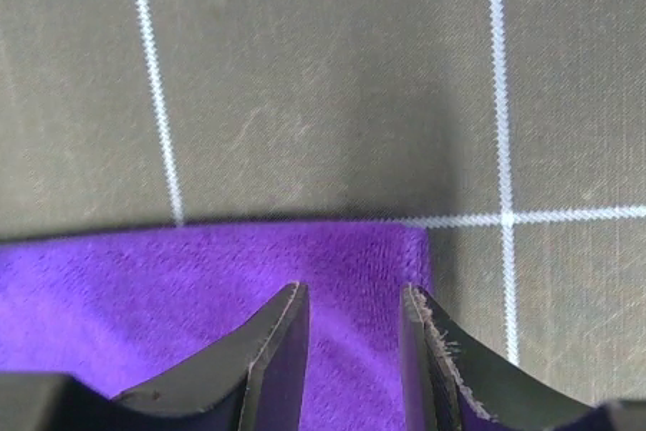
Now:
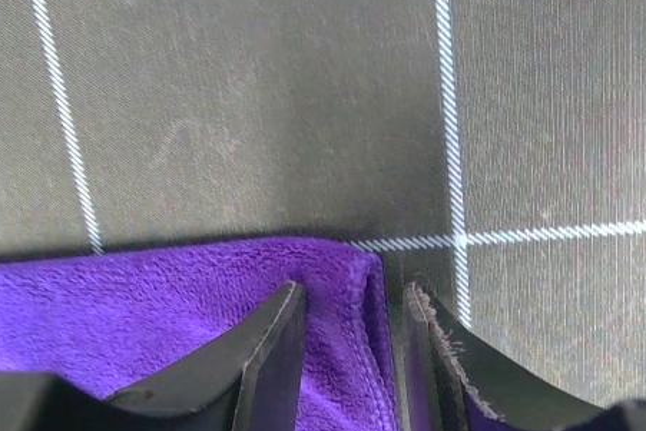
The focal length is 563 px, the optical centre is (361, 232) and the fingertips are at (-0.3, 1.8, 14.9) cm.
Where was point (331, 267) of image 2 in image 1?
[378, 247]
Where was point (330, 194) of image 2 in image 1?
[389, 174]
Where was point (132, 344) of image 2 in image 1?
[201, 308]
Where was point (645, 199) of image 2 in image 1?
out of view
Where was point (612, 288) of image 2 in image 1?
out of view
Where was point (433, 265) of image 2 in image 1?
[480, 242]
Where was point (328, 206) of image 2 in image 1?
[387, 186]
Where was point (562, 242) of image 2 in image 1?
[601, 222]
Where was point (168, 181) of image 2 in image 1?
[244, 161]
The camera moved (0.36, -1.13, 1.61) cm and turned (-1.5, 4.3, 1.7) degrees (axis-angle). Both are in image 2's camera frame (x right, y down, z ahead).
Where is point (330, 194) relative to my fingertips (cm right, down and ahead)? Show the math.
Match in image 1: (389, 174)
Lens distortion: small
Without the rotation = (389, 174) rotated by (1.5, -4.3, -1.7) degrees = (345, 159)
Shift in y = 159 - 194 = -35 px
Pixels from centre = 159 - 232 = -73 px
Depth = (focal length * move down - pixels from centre * move ahead) / shift = (563 * (-1.13) - (-73) * 1.61) / (-35) = (-636.19 - (-117.53)) / (-35) = -518.66 / (-35) = 14.8 cm
Right of the camera = (x - centre x) * depth / focal length = (330 - 361) * 14.8 / 563 = -0.8 cm
Down from the camera = (y - centre y) * depth / focal length = (194 - 232) * 14.8 / 563 = -1.0 cm
From the fingertips = (right, down, depth) - fingertips = (-0.8, -1.0, 14.8) - (-0.3, 1.8, 14.9) = (-0.5, -2.8, -0.1) cm
Would closing now pinch that exact spot? no
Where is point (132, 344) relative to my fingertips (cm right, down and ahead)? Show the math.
Match in image 1: (201, 308)
Lens distortion: small
Without the rotation = (201, 308) rotated by (1.5, -4.3, -1.7) degrees = (157, 300)
Shift in y = 300 - 344 = -44 px
Pixels from centre = 300 - 232 = 68 px
Depth = (focal length * move down - pixels from centre * move ahead) / shift = (563 * (-1.13) - 68 * 1.61) / (-44) = (-636.19 - 109.48) / (-44) = -745.67 / (-44) = 16.9 cm
Right of the camera = (x - centre x) * depth / focal length = (132 - 361) * 16.9 / 563 = -6.9 cm
Down from the camera = (y - centre y) * depth / focal length = (344 - 232) * 16.9 / 563 = 3.4 cm
From the fingertips = (right, down, depth) - fingertips = (-6.9, 3.4, 16.9) - (-0.3, 1.8, 14.9) = (-6.6, 1.6, 2.0) cm
Would closing now pinch that exact spot? no
